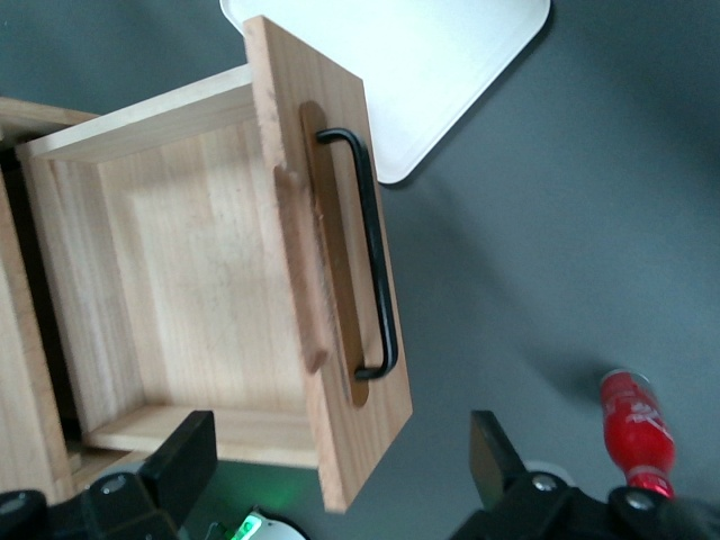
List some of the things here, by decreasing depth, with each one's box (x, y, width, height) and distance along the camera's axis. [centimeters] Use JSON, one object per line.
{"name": "white tray", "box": [220, 0, 330, 183], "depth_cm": 50.4}
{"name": "wooden drawer cabinet", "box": [18, 18, 394, 493], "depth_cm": 41.4}
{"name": "wooden drawer cabinet", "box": [0, 98, 93, 404], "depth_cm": 36.1}
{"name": "red bottle", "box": [601, 370, 74, 128], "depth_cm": 34.6}

